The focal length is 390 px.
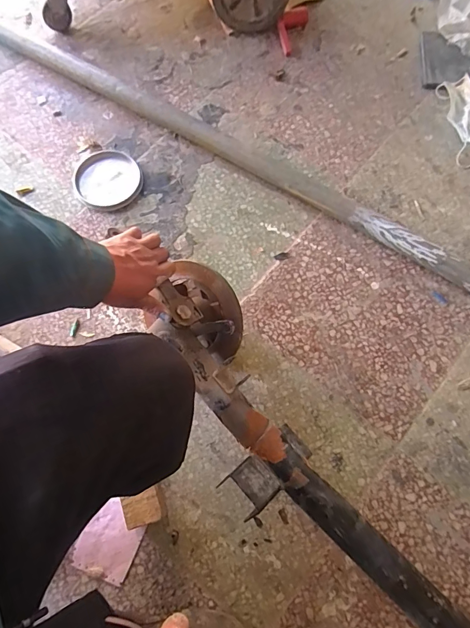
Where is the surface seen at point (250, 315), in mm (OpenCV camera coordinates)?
(30, 5, 787)

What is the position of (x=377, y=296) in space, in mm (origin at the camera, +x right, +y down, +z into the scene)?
(293, -34, 810)

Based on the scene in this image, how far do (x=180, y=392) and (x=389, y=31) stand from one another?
3.697ft

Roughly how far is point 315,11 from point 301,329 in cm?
88.0

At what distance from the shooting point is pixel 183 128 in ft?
2.992

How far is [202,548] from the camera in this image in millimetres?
630

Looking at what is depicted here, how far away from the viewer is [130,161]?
88.8 centimetres

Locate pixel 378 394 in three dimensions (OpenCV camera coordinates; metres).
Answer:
(0.274, 0.156, 0.736)

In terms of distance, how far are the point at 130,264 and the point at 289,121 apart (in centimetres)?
62.2

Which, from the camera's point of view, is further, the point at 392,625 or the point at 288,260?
the point at 288,260

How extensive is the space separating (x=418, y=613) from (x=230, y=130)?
38.60 inches

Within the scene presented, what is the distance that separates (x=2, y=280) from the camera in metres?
0.383

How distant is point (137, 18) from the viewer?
1076 millimetres

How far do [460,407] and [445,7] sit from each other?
1.022 metres

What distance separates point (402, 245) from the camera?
812 mm

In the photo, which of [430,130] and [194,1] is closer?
[430,130]

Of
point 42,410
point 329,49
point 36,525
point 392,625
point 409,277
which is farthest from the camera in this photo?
point 329,49

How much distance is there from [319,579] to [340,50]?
1197 mm

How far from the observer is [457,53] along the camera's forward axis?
102.7cm

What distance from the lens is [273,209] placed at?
34.63 inches

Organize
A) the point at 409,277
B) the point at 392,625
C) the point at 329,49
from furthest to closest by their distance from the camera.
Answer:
1. the point at 329,49
2. the point at 409,277
3. the point at 392,625

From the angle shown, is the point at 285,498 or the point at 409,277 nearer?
the point at 285,498

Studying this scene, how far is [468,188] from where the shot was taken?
911 millimetres
